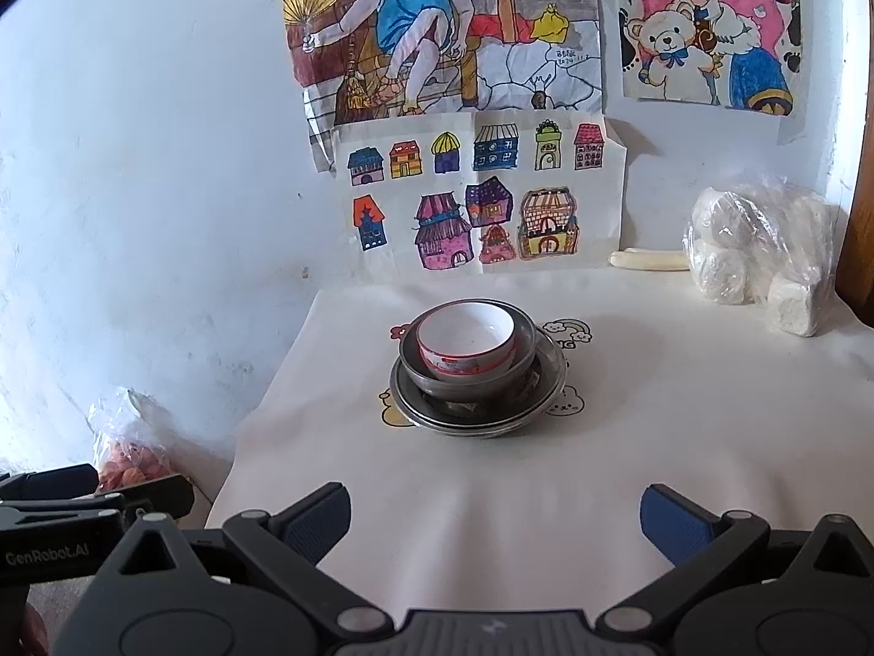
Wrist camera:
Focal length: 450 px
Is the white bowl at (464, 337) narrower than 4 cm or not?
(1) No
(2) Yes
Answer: (1)
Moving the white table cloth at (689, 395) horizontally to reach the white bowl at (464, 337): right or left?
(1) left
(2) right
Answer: (1)
